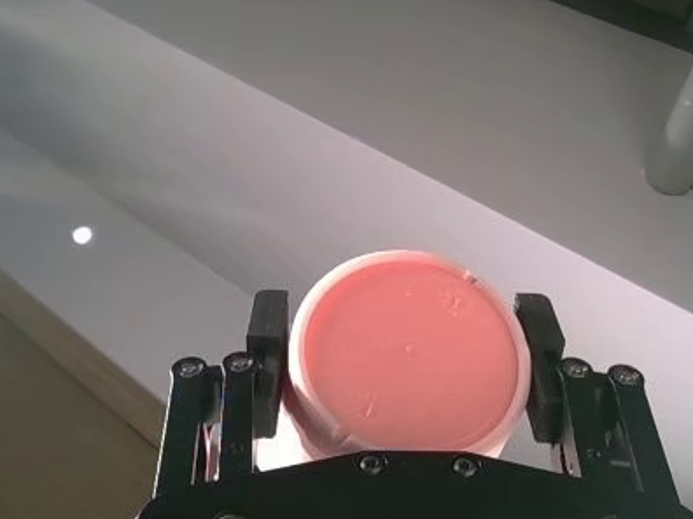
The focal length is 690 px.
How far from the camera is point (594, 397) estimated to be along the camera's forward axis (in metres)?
0.146

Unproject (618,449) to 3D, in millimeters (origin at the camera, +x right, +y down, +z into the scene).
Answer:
(54, 38, 137)

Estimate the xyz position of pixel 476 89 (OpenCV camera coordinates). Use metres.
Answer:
(0.152, -0.199, 0.796)

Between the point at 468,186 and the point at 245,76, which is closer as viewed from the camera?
the point at 468,186

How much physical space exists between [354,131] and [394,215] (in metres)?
0.110

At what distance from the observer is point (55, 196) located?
1.466 metres

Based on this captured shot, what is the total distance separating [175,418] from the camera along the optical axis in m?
0.141

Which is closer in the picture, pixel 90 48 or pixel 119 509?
pixel 90 48

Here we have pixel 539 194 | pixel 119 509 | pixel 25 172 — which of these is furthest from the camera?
pixel 25 172

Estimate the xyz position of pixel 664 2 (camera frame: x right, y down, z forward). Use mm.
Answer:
(413, -334, 873)

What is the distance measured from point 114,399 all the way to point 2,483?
9.02 inches

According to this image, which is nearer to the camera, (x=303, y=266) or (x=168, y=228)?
(x=303, y=266)

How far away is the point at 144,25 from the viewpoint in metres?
0.897

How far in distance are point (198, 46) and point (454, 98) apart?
33.3cm

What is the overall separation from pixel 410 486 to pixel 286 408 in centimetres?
5.2

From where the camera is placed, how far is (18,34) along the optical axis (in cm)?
116.6

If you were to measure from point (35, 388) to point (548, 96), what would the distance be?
1.048 m

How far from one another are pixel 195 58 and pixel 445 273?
2.516ft

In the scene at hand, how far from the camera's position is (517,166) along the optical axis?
71.7cm

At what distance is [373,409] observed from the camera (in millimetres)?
143

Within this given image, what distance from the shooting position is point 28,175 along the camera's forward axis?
1512 mm

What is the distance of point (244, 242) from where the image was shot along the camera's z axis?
114.3 centimetres

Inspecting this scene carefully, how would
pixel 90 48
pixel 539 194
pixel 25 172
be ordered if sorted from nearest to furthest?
pixel 539 194, pixel 90 48, pixel 25 172
